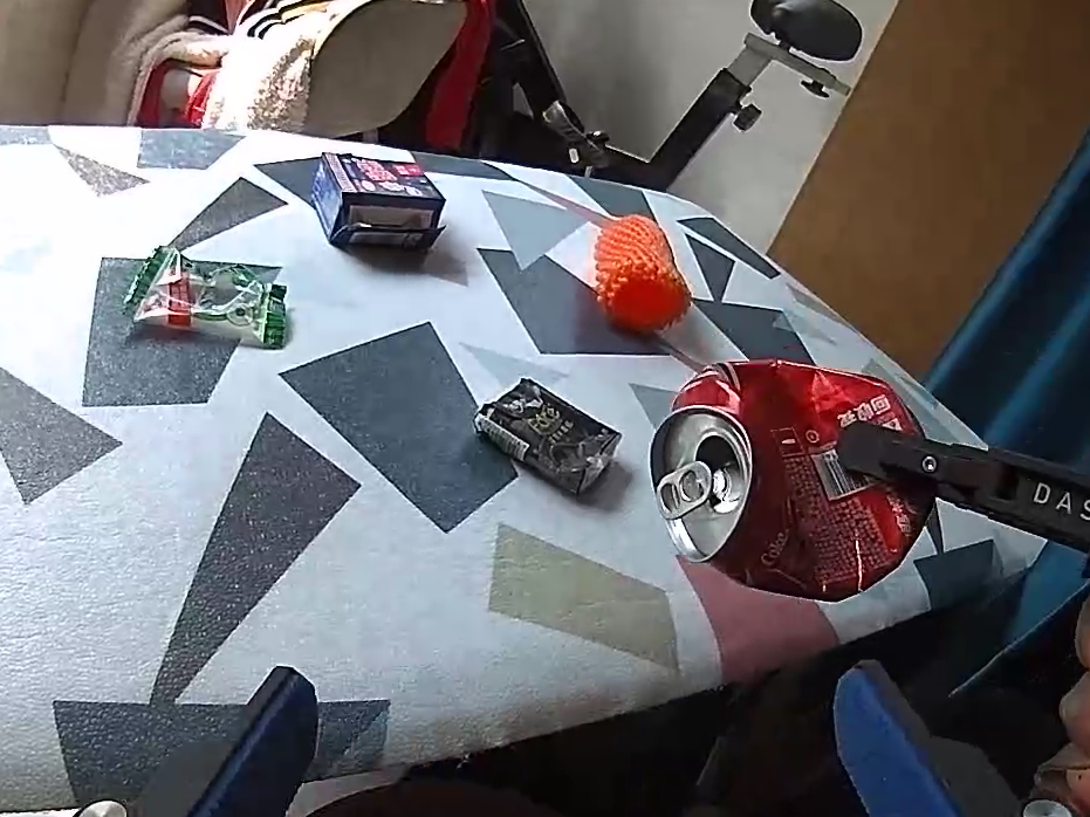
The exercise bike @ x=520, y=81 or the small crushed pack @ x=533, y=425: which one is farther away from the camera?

The exercise bike

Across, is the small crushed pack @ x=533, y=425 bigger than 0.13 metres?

No

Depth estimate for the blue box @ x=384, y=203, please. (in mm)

462 millimetres

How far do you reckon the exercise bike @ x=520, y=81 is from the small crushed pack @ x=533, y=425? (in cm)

118.7 centimetres

